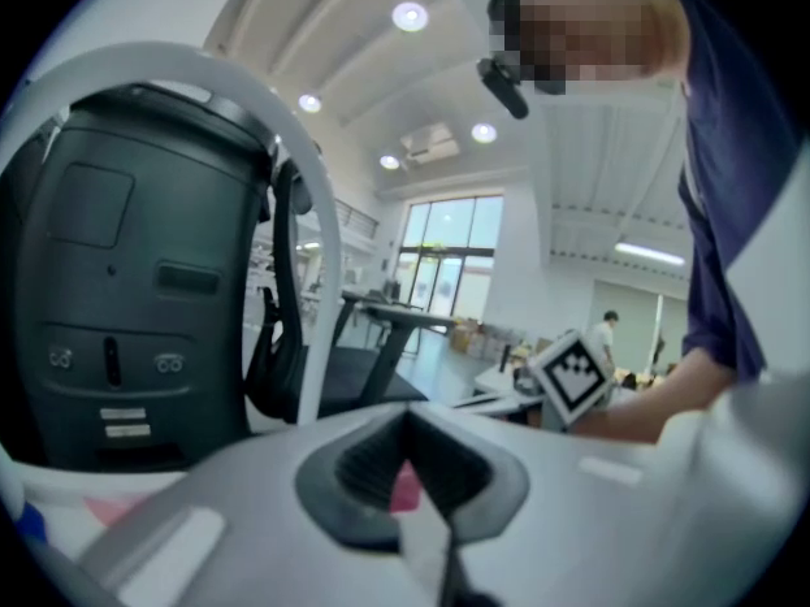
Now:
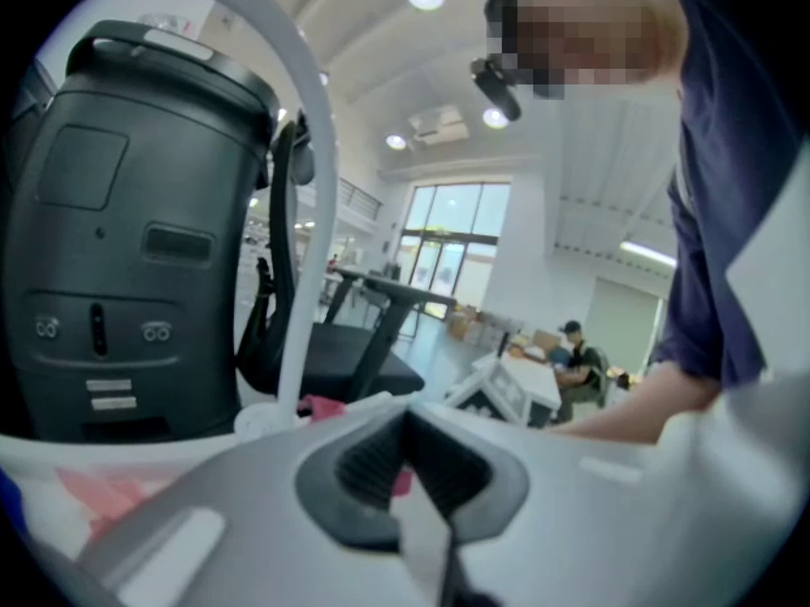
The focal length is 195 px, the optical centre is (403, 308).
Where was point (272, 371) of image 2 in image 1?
[280, 397]
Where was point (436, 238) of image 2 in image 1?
[433, 253]
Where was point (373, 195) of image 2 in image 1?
[370, 215]
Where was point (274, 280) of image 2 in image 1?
[280, 308]
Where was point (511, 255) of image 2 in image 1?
[508, 265]
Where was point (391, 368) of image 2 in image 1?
[396, 389]
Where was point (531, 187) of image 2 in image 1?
[523, 198]
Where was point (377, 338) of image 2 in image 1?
[381, 361]
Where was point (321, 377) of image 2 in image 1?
[328, 402]
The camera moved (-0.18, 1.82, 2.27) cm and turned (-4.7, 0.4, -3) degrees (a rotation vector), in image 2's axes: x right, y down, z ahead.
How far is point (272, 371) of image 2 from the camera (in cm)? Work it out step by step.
Match in image 1: (280, 397)
Lens distortion: too large to triangulate
Estimated depth ≈ 39.2 cm
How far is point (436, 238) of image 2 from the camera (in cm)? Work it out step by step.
Match in image 1: (433, 253)
Lens distortion: small
Corrected for the turn = (433, 253) rotated by (4.7, -0.4, 3) degrees = (436, 237)
Parallax in y = 237 - 238 = -1 px, too small to triangulate
Estimated depth ≈ 553.5 cm
